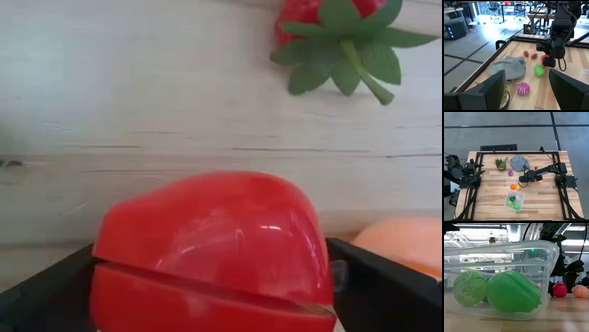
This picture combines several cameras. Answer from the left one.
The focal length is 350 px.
measured fingertip distance to the red toy fruit at 213,269: 0.04 m
